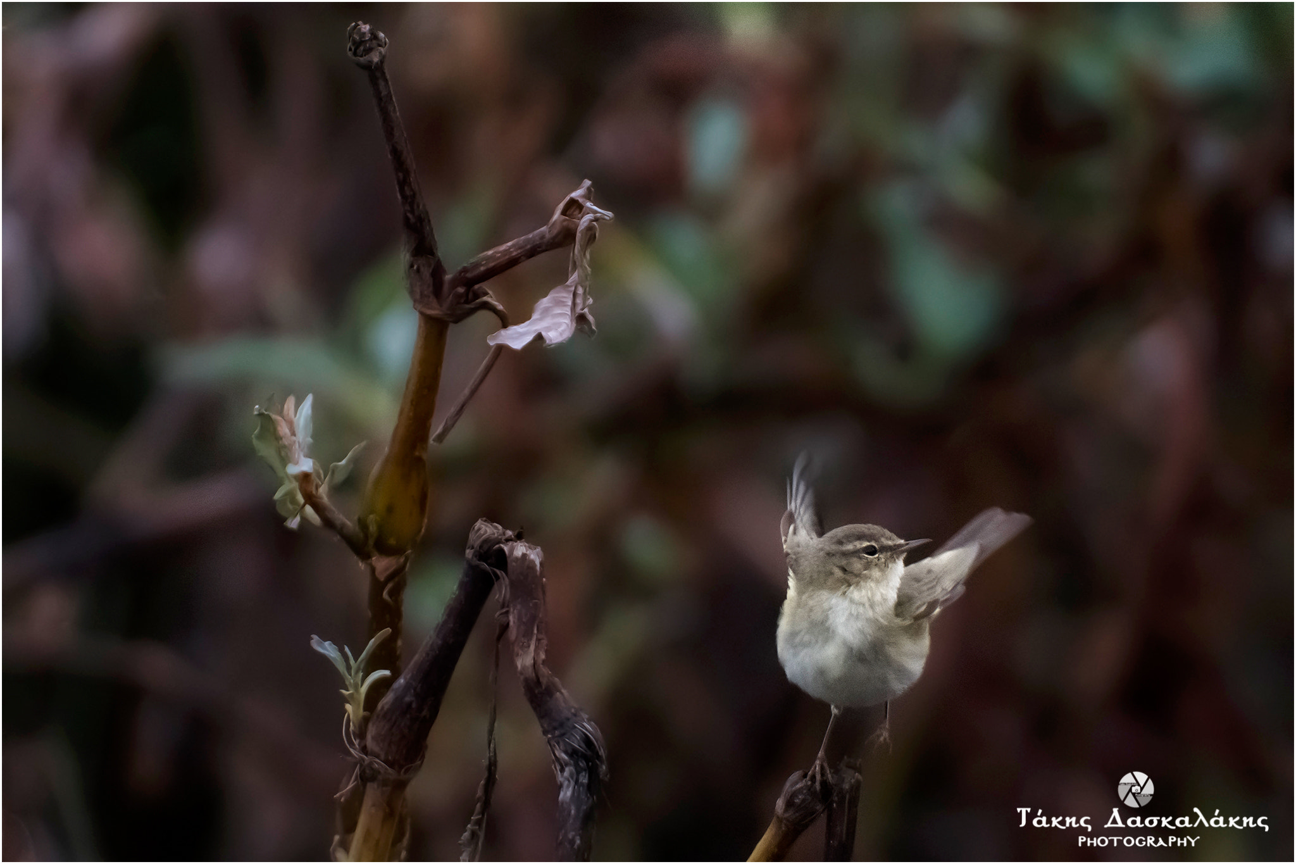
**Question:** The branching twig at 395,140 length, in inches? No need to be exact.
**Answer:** 3 inches.

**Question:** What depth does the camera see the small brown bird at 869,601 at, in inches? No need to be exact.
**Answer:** 20 inches.

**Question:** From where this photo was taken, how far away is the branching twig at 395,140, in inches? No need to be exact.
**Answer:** 15 inches.

